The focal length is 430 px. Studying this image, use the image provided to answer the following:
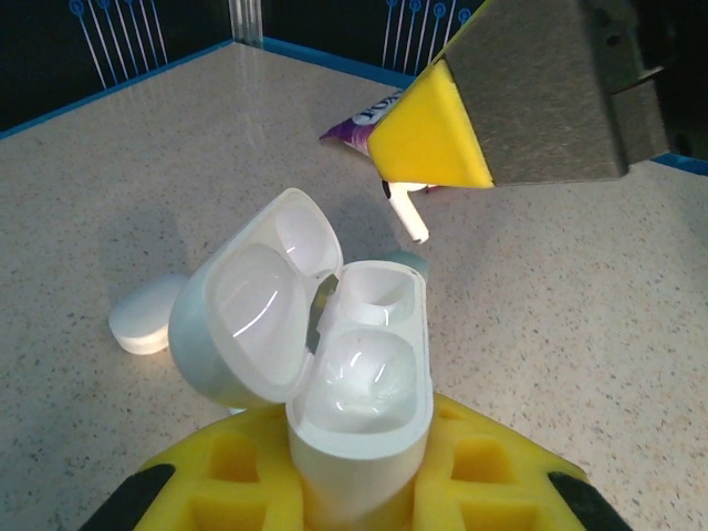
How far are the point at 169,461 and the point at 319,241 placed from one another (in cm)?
5.1

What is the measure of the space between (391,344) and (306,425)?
0.079 ft

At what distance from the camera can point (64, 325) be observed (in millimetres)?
291

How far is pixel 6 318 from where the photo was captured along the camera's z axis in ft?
0.96

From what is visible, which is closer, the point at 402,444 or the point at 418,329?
the point at 402,444

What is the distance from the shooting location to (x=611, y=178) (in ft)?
0.35

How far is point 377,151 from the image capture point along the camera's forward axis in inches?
5.26

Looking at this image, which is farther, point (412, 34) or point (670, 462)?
point (412, 34)

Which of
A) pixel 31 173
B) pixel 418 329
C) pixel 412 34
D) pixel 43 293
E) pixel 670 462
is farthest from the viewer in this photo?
pixel 412 34

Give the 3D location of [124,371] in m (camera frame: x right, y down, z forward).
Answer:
(-0.146, 0.068, 0.272)

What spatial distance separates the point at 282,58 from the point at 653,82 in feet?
2.12

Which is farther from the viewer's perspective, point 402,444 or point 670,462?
point 670,462

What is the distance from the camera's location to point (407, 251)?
1.203 ft

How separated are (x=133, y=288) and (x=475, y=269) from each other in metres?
0.27

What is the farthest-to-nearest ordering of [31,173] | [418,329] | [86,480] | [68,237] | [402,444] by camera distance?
[31,173]
[68,237]
[86,480]
[418,329]
[402,444]

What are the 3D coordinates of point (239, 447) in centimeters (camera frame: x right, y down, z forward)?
(-1.8, 2.9, 6.9)

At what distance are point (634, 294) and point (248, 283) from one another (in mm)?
382

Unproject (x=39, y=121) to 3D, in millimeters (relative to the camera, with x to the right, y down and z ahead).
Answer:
(-366, -167, 495)

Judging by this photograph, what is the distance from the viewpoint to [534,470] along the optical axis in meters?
0.06

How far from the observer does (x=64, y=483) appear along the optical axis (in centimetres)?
22.3

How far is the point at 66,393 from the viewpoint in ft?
0.85

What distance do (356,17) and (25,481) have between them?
679mm

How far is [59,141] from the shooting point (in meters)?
0.45
